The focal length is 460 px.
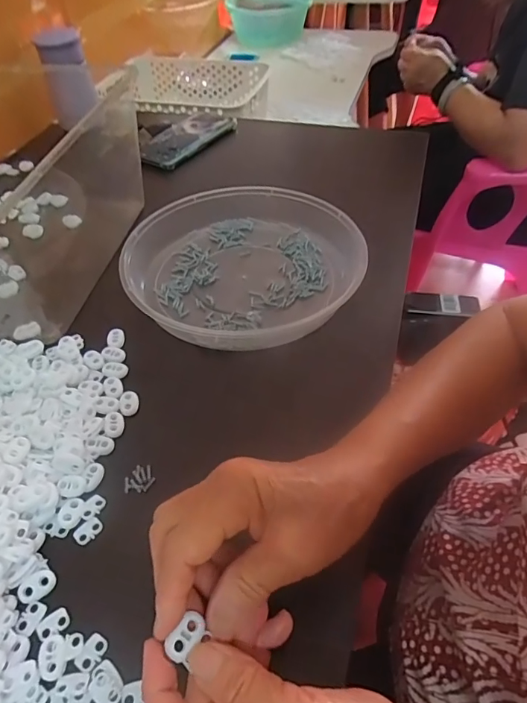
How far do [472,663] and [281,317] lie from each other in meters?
0.294

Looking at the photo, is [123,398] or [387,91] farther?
[387,91]

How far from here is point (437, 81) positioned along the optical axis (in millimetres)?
954

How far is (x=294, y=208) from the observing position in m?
0.529

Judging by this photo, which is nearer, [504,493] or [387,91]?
[504,493]

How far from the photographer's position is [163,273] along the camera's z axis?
19.02 inches

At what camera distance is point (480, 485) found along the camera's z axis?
0.392 m

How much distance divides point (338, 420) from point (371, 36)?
137.6 centimetres

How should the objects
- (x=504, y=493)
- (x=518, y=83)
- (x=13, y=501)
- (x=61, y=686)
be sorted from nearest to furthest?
(x=61, y=686) < (x=13, y=501) < (x=504, y=493) < (x=518, y=83)

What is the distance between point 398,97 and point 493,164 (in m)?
1.332

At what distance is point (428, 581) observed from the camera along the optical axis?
0.350 m

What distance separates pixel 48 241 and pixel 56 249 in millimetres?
21

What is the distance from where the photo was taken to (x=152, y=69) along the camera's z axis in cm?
98.6

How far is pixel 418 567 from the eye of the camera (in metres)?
0.371

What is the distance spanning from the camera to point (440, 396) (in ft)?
0.953

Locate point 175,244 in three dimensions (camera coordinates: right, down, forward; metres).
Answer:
(-0.100, -0.120, 0.516)

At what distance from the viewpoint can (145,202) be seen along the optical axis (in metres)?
0.573

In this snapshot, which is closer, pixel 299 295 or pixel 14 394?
pixel 14 394

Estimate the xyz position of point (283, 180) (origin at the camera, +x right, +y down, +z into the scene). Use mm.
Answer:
(32, -287, 785)

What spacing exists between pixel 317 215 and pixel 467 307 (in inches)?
17.43

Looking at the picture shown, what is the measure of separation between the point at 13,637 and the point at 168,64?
40.93 inches

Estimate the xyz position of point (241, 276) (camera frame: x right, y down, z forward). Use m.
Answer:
(-0.025, -0.078, 0.480)

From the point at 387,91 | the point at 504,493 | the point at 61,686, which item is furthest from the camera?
the point at 387,91
